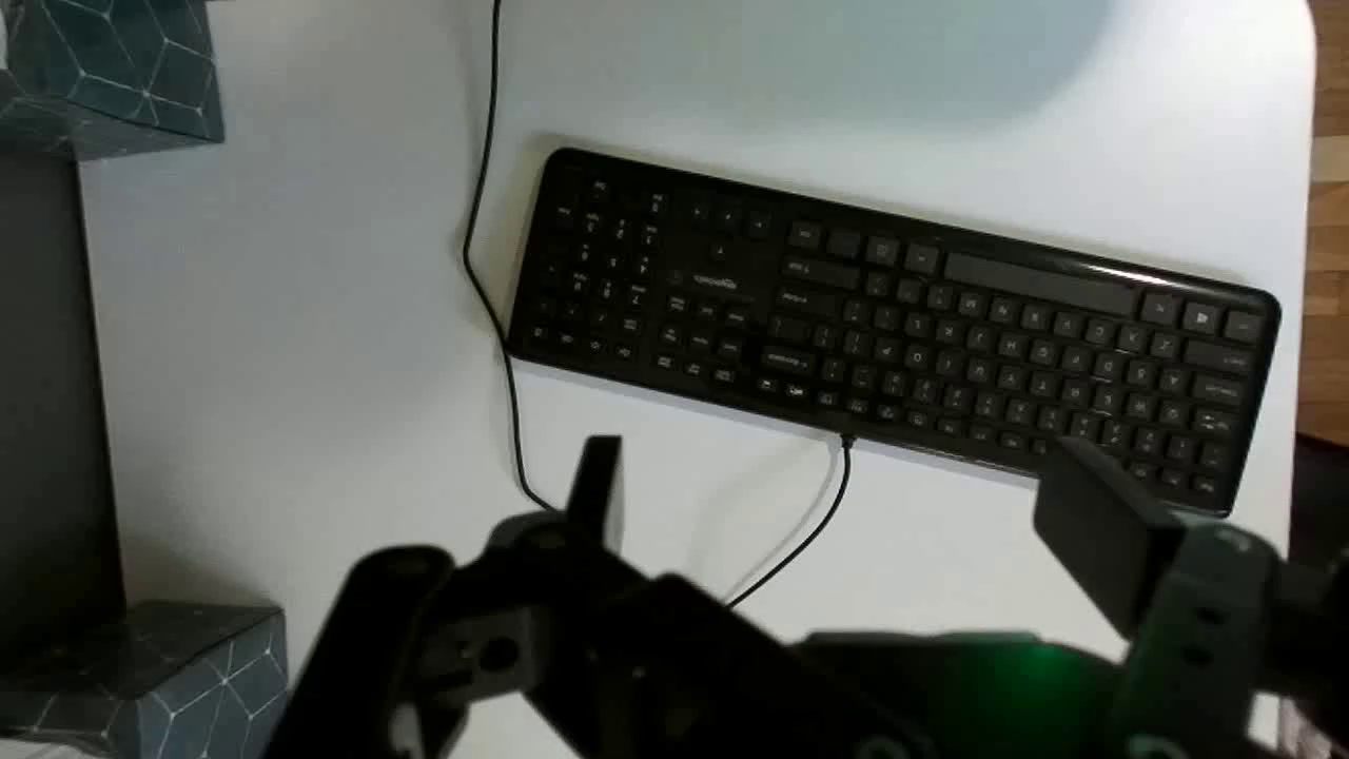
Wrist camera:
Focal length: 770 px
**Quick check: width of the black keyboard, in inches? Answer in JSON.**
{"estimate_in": 5.4}

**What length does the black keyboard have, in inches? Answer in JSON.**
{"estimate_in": 17.7}

